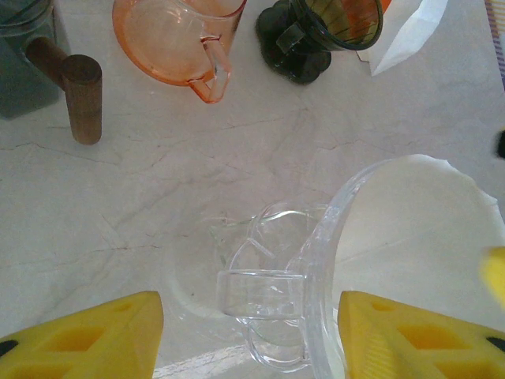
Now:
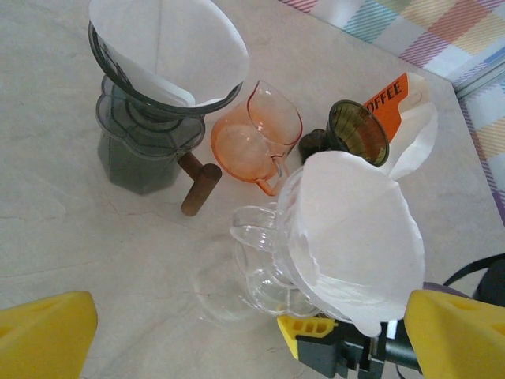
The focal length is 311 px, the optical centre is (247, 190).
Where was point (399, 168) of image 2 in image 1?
[395, 51]
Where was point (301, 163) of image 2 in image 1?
[261, 53]
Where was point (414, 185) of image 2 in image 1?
[411, 75]
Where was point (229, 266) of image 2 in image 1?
[162, 207]
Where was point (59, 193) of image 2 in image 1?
out of view
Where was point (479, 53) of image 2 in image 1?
out of view
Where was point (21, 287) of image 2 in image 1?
out of view
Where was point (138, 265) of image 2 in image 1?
[18, 224]
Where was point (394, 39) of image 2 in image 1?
out of view
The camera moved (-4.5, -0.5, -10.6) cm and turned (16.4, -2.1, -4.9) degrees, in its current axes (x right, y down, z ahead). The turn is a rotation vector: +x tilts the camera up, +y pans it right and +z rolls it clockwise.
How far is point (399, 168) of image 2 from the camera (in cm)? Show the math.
Same point in image 1: (395, 51)
Lens distortion: small
Without the rotation = (395, 51) rotated by (-16.4, 2.1, 4.9) degrees = (405, 159)
Disparity in y = 159 - 168 = -9 px, too small to triangulate
Estimated depth ≈ 51.3 cm
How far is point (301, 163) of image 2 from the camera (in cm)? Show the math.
Same point in image 1: (261, 53)
Lens distortion: small
Without the rotation = (261, 53) rotated by (-16.4, 2.1, 4.9) degrees = (278, 151)
Disparity in x = 278 - 301 = -23 px
Pixels from centre = 278 - 247 = 31 px
Depth = (focal length * move right - pixels from centre * move ahead) / disparity = (311 * (-4.5) - 31 * (-10.6)) / (-23) = (-1399.5 - (-328.6)) / (-23) = -1070.9 / (-23) = 46.6 cm
